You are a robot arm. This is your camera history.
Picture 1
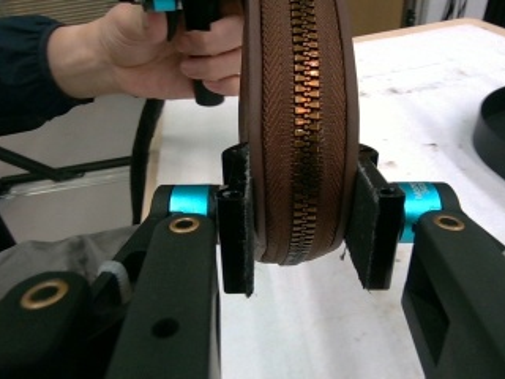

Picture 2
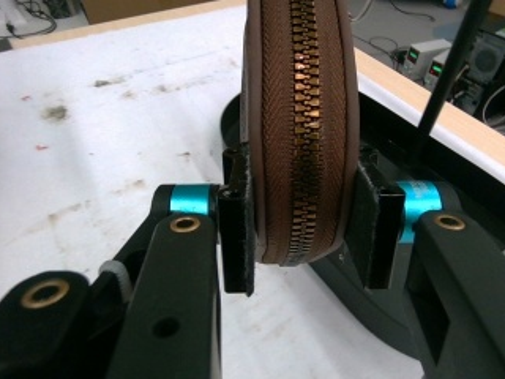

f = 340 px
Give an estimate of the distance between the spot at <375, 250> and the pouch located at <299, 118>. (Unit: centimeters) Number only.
3.9
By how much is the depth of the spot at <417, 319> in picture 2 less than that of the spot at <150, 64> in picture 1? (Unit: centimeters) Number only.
20.7
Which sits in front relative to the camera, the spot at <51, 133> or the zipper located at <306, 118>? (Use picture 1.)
zipper located at <306, 118>
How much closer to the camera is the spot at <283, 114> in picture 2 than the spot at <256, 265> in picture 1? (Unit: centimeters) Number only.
14.5
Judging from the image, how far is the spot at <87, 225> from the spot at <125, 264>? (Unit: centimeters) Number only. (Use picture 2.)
21.7
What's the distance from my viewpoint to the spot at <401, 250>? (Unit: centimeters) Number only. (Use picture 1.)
22.5
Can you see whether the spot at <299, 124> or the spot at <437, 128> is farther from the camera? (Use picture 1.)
spot at <437, 128>
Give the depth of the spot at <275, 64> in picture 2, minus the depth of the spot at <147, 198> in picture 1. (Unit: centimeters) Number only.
-22.5
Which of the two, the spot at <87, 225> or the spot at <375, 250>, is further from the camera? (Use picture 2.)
spot at <87, 225>
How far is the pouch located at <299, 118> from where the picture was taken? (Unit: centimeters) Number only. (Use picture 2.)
9.0
